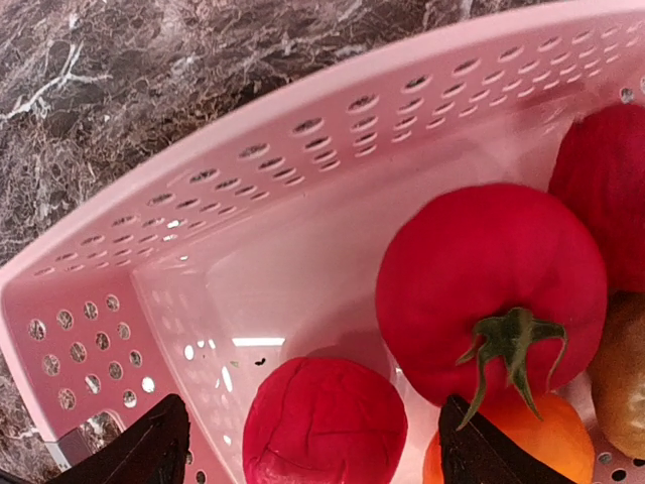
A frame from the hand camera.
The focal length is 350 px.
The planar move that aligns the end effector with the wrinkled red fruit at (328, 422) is 0.4 cm to the right and 0.8 cm down.
